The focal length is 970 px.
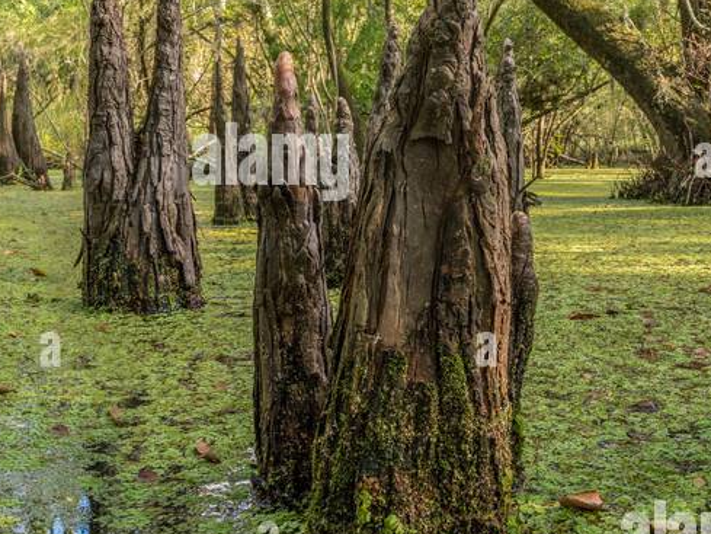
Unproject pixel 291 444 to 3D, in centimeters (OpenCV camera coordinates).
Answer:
(-19, 49, 273)

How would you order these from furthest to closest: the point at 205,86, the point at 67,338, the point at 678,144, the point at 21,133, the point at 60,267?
1. the point at 205,86
2. the point at 21,133
3. the point at 678,144
4. the point at 60,267
5. the point at 67,338

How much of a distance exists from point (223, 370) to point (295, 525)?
73.3 inches

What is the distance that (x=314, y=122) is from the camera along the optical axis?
283 cm

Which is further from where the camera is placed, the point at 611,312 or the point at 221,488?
the point at 611,312

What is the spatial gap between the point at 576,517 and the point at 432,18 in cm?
139

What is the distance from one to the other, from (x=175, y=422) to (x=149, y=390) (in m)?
0.50

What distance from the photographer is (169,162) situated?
5531mm

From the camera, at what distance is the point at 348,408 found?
2.34 meters

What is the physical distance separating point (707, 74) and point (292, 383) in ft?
34.9

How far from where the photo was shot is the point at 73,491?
296 cm

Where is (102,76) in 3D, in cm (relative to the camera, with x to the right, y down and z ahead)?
(-148, -111, 553)

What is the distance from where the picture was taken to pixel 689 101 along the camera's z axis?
1202cm

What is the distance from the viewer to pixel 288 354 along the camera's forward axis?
273cm

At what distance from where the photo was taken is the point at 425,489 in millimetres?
2322

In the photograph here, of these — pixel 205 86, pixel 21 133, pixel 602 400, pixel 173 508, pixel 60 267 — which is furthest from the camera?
pixel 205 86

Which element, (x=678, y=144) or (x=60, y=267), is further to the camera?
(x=678, y=144)

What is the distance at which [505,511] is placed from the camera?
246cm

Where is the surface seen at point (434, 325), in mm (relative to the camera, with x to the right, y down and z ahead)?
(178, 135, 2315)

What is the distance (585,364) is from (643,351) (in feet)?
1.32

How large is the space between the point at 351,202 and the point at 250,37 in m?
16.8

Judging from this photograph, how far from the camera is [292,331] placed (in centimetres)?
274

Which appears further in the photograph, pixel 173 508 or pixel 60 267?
pixel 60 267
